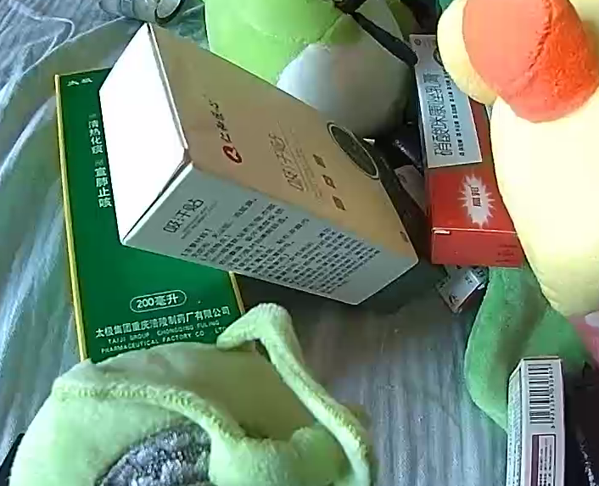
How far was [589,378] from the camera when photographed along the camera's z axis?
0.195 m

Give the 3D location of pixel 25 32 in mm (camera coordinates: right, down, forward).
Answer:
(-189, -163, 323)

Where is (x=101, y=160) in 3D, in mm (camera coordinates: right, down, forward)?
(-74, -33, 187)

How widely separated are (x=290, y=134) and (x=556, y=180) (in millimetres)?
90

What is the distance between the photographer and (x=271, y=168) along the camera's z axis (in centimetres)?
15.3

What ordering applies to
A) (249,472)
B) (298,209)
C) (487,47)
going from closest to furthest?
1. (249,472)
2. (487,47)
3. (298,209)

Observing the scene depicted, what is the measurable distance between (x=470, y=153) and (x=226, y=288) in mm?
120

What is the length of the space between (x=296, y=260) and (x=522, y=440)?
4.47 inches

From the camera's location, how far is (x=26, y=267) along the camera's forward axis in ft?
0.692

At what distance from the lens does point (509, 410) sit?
0.673 feet

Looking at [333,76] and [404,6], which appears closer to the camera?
[333,76]

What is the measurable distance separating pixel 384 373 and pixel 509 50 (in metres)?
0.143

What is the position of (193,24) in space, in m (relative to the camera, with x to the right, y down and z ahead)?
(-0.065, -0.153, 0.334)

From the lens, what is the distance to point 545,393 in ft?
0.612

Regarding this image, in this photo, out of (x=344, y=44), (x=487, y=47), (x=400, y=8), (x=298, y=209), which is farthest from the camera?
(x=400, y=8)

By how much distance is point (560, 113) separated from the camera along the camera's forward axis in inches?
5.13

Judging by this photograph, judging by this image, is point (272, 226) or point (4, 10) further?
point (4, 10)

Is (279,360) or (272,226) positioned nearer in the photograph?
(279,360)

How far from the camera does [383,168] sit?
0.238 m

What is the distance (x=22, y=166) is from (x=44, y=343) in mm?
103

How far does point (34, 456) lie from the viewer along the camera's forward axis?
0.070m

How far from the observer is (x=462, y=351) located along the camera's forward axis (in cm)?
23.4

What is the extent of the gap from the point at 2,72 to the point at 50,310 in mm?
193
